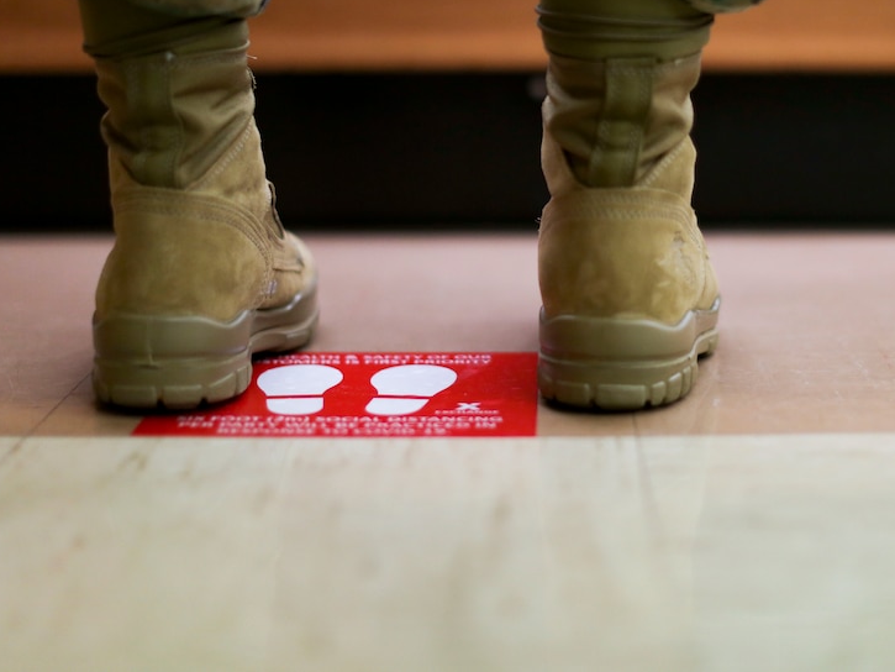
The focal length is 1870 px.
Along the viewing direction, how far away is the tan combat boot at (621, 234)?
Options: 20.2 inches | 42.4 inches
42.4 inches
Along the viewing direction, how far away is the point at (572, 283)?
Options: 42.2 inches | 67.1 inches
42.2 inches
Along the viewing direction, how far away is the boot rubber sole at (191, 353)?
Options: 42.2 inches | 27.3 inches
42.2 inches
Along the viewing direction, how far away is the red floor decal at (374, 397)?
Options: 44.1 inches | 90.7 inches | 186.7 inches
44.1 inches
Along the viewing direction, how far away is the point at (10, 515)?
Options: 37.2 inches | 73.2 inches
37.2 inches
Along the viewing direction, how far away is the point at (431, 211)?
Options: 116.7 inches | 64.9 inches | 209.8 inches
64.9 inches
